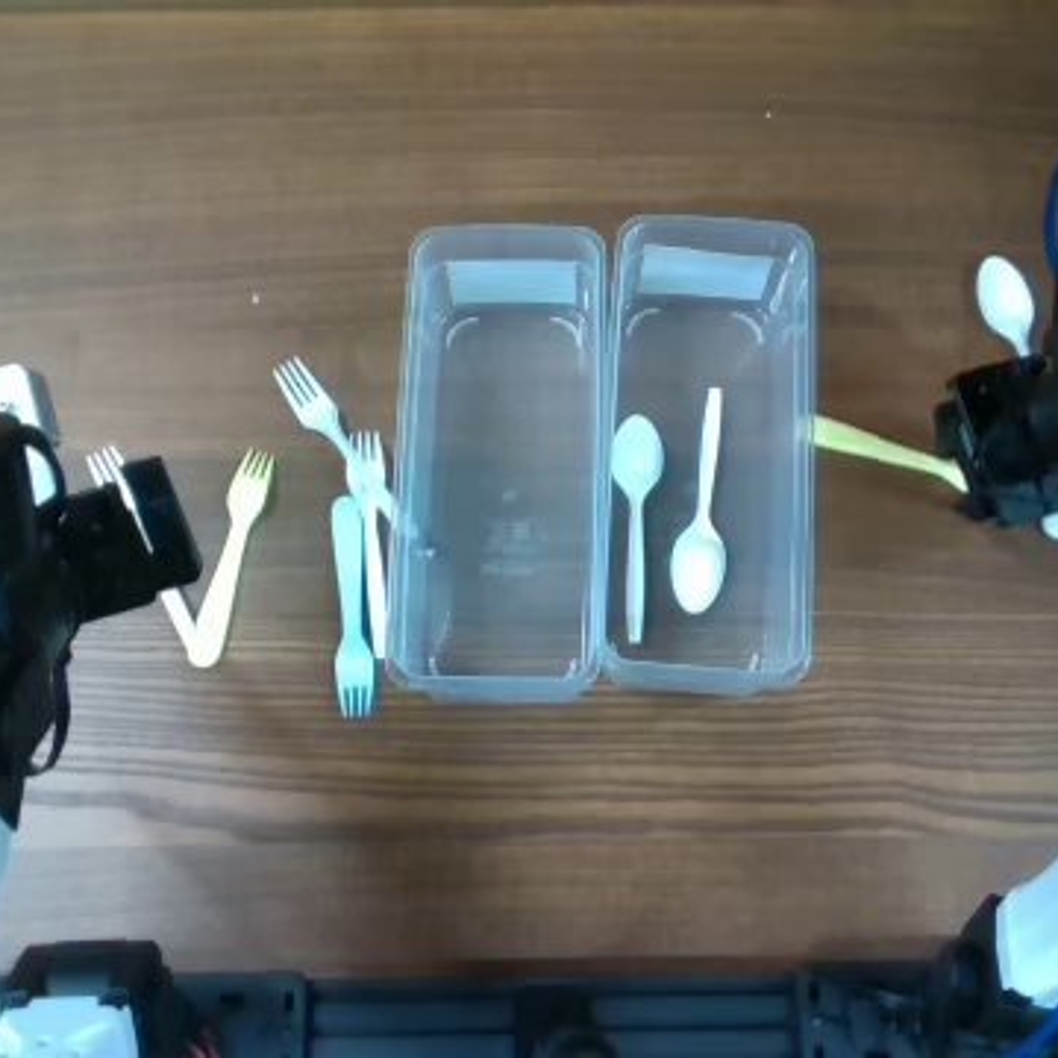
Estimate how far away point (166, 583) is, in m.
0.691
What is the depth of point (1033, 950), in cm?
65.7
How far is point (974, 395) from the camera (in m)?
0.855
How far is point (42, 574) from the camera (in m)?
0.606
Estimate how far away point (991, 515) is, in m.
0.859
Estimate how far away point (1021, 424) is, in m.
0.805
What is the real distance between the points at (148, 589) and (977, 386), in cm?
52.9
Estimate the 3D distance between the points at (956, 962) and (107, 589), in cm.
48.2
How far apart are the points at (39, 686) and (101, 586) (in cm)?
13.8
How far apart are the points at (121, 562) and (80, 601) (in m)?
0.037
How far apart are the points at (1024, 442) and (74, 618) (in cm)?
55.3
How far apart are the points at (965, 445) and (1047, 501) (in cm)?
6.1
